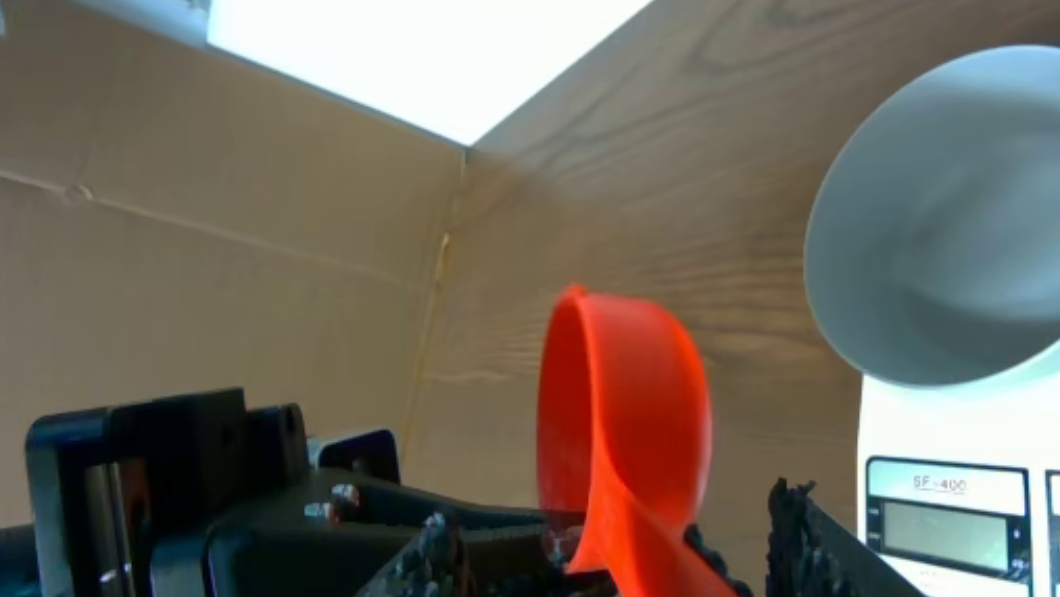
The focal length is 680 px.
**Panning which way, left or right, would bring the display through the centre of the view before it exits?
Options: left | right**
right

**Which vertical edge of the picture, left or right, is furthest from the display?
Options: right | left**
left

